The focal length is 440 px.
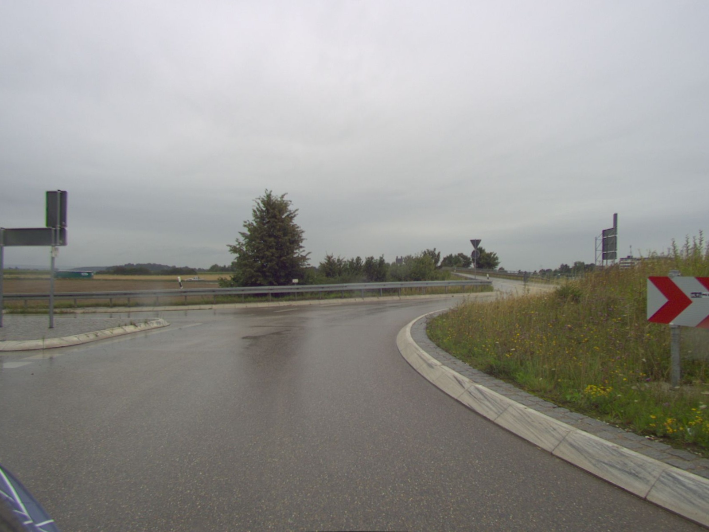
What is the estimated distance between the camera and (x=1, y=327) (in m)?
11.7

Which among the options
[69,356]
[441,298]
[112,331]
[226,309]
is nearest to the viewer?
[69,356]

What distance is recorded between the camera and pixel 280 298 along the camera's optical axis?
26646 millimetres

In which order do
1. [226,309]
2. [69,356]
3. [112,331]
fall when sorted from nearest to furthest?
[69,356] → [112,331] → [226,309]

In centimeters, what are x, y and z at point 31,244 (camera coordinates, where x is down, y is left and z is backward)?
(-54, 836, -1153)

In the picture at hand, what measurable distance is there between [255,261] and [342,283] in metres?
5.74

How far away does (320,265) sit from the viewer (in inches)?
1240

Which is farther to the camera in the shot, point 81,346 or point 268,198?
point 268,198

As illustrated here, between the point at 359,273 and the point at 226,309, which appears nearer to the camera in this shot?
the point at 226,309

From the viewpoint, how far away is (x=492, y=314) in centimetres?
1230

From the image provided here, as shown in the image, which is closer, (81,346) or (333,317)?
(81,346)

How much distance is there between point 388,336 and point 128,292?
1509cm

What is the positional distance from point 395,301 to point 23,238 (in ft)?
55.3

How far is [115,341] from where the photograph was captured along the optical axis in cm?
1078

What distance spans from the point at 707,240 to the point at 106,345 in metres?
12.5

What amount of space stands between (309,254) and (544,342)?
69.7 feet

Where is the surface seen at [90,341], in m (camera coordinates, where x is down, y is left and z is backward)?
(1.68, 6.05, -10.22)

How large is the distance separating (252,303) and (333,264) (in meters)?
10.3

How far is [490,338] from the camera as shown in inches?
336

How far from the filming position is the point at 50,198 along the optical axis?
1139 cm

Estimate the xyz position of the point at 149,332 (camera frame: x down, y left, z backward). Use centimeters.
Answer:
(180, 568, -1236)

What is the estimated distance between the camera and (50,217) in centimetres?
1140

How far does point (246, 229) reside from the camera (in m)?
26.4
